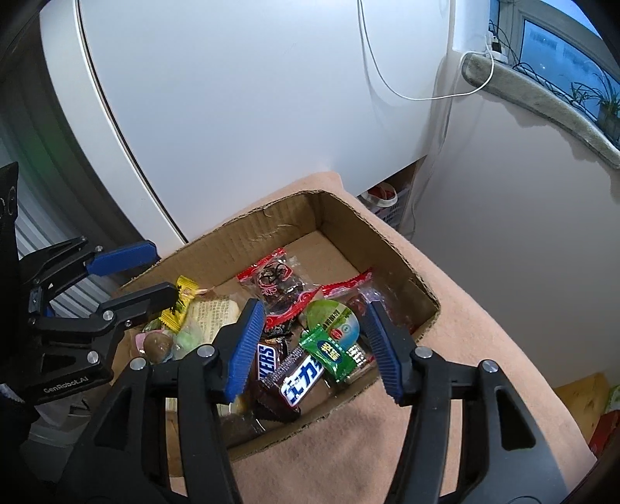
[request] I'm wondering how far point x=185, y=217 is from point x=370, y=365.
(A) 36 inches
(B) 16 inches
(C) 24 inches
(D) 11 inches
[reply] D
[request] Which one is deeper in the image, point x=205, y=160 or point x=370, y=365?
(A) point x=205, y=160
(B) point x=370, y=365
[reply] A
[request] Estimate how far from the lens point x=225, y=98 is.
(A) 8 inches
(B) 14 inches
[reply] A
